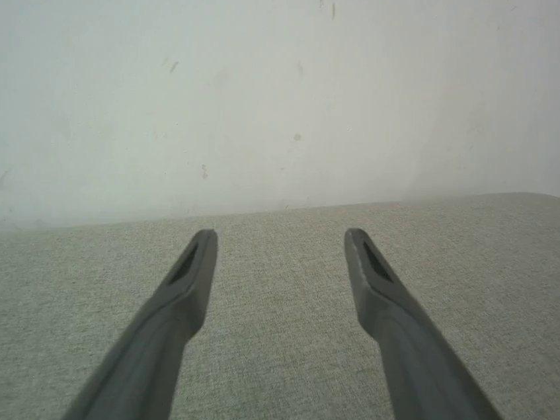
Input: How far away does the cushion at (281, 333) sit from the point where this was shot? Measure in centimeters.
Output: 20.2
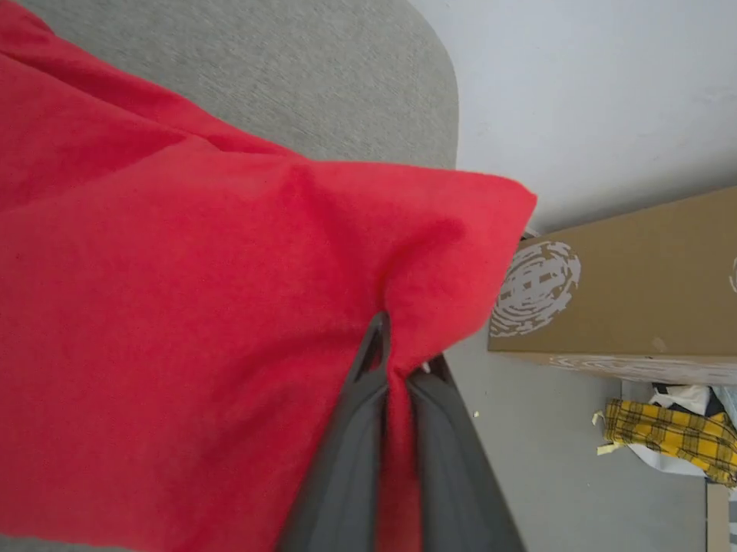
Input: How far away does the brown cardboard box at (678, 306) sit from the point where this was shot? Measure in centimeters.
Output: 51.7
